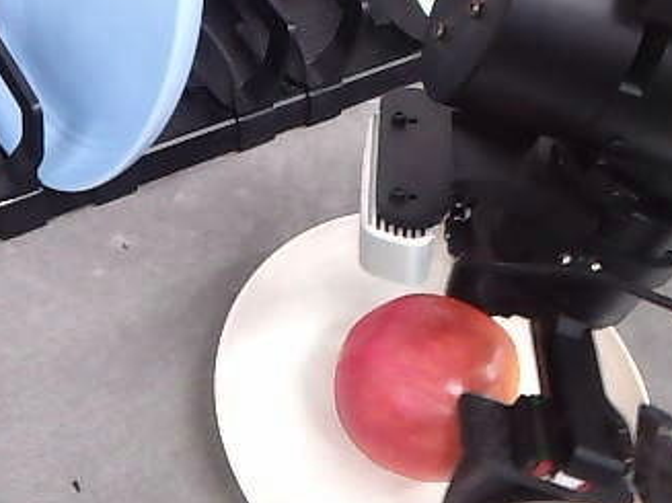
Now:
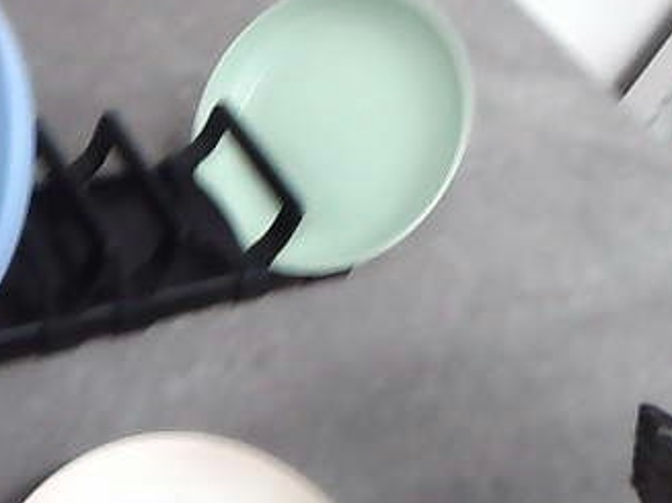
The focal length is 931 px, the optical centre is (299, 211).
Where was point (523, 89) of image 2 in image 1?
out of view
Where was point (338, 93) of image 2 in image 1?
out of view
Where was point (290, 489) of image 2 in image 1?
hidden
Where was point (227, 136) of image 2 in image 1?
out of view
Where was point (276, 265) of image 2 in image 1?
hidden
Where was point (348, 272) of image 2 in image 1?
hidden
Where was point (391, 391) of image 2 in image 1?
hidden
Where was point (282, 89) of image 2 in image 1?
out of view
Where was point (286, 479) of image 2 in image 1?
hidden
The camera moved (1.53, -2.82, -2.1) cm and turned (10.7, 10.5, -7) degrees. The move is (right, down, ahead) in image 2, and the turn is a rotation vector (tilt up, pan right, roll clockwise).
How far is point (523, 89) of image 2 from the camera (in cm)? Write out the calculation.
Match in image 1: out of view, so can't triangulate
Depth by eye ~ 99.6 cm
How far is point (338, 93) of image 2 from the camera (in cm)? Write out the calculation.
Match in image 1: out of view, so can't triangulate
Depth by eye ~ 66.0 cm
